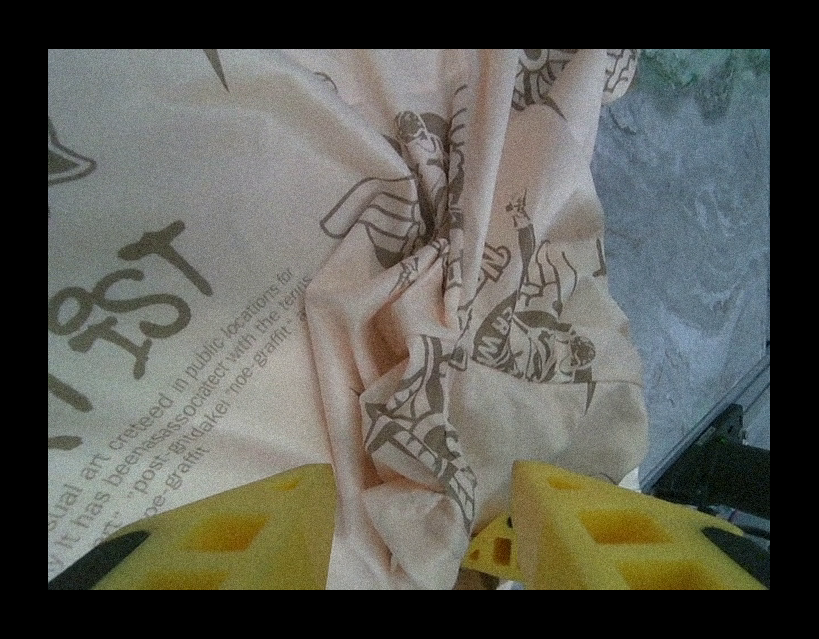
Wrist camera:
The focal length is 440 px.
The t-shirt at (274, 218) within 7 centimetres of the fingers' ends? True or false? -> false
